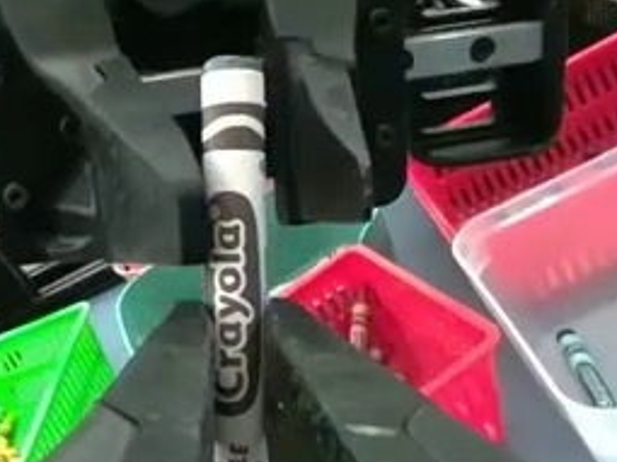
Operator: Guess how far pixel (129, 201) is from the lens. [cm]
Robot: 11.7 cm
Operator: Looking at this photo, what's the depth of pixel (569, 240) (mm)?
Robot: 366 mm
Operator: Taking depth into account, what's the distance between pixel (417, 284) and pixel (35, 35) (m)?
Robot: 0.237 m
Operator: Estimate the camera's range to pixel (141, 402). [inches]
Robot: 2.9 in
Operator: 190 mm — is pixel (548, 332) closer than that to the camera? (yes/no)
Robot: no
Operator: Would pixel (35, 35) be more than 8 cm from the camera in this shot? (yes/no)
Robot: yes
